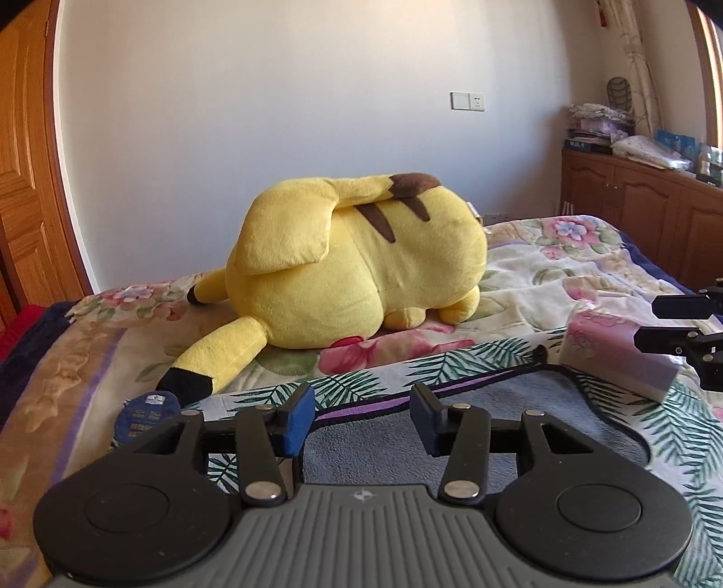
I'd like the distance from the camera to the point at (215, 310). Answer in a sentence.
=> The point at (215, 310) appears at a camera distance of 55.4 centimetres.
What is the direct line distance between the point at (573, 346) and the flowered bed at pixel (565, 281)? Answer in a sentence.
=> The flowered bed at pixel (565, 281) lies at a distance from the point at (573, 346) of about 29.0 centimetres.
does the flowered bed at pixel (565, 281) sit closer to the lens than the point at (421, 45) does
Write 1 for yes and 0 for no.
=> 1
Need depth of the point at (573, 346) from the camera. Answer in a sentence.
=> The distance between the lens and the point at (573, 346) is 33.4 centimetres.
